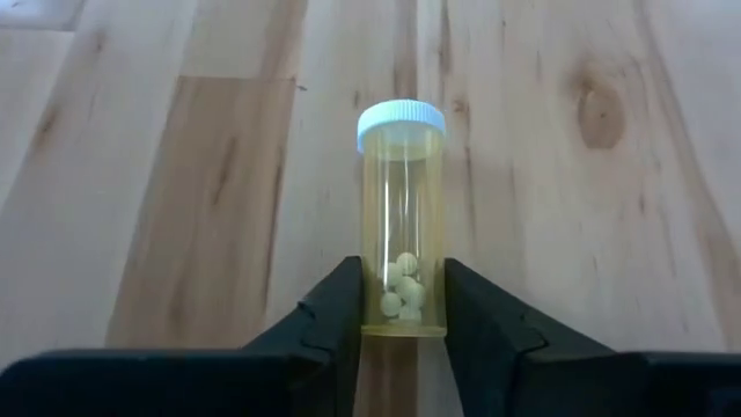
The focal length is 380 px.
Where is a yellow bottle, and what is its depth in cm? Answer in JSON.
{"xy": [402, 123], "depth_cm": 10.0}
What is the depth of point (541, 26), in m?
0.144
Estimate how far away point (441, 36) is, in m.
0.142
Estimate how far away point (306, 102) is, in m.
0.132
